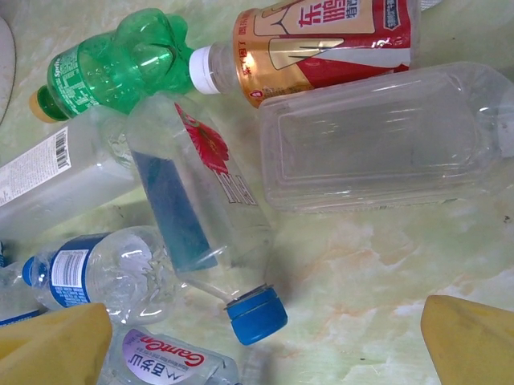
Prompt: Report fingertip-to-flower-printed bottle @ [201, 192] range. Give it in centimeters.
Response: 9.3 centimetres

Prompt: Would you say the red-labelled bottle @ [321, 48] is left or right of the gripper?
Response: right

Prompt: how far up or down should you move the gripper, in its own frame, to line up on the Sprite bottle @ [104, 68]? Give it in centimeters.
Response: up by 6.0 centimetres

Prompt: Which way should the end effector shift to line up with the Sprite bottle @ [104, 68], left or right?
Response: left

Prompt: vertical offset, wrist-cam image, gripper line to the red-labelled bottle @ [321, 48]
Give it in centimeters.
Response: up by 7.3 centimetres

